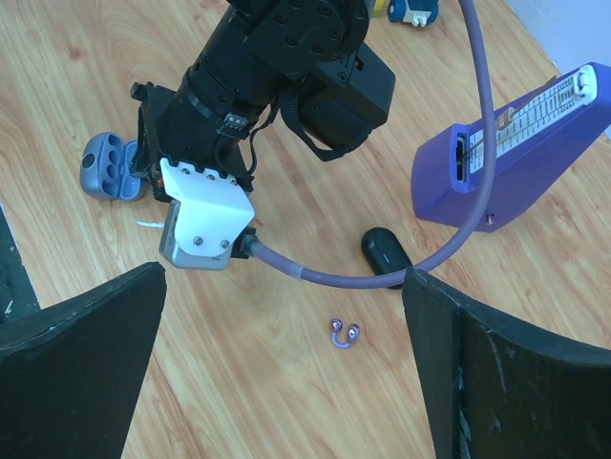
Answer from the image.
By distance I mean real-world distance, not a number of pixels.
pixel (264, 242) → pixel (241, 375) length ... 12.6 centimeters
d(pixel (92, 24), pixel (302, 196)) ... 30.1 centimeters
pixel (134, 165) camera range ... 37.1 centimeters
camera-to-pixel (92, 24) distance ... 44.3 centimeters
pixel (241, 375) depth (from camera) ... 36.4 centimeters
viewer distance to pixel (302, 196) ... 43.4 centimeters
